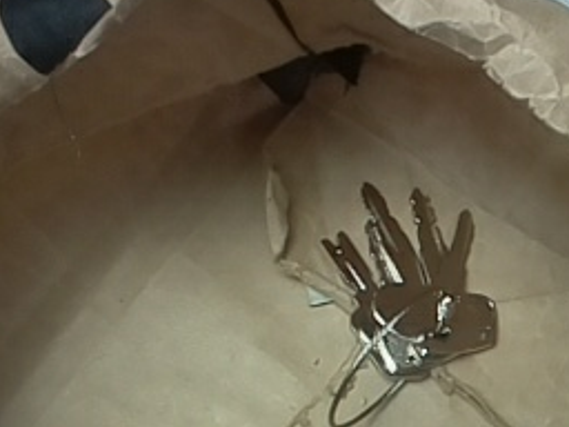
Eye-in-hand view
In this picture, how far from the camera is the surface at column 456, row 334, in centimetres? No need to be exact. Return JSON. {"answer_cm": 22}
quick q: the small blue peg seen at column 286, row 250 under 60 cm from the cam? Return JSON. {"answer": null}
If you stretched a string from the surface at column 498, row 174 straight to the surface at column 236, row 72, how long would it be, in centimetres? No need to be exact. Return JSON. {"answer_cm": 9}
